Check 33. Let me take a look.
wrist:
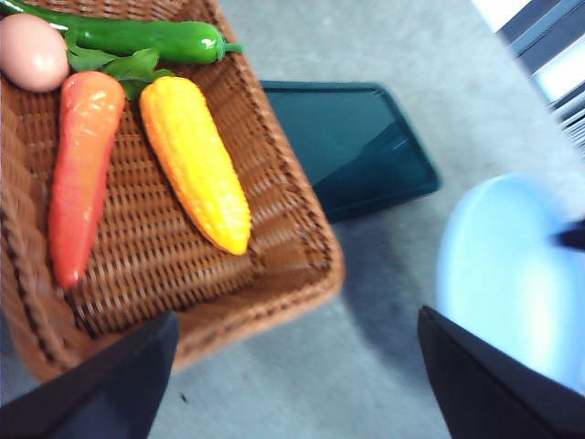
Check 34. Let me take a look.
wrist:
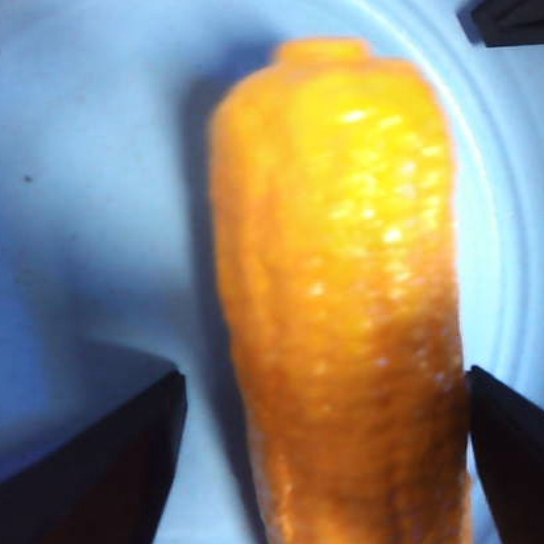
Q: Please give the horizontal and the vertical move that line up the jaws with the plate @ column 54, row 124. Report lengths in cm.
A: 6.1 cm left and 4.9 cm up.
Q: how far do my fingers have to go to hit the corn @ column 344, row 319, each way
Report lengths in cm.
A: You'd move 0.2 cm right, 2.2 cm up and 1.3 cm back.
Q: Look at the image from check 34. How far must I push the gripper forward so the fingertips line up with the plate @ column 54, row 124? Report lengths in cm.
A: About 2.9 cm.
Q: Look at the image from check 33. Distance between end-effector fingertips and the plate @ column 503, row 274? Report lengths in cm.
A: Distance is 27.3 cm.
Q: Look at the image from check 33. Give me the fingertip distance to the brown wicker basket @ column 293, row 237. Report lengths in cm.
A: It measures 18.8 cm.
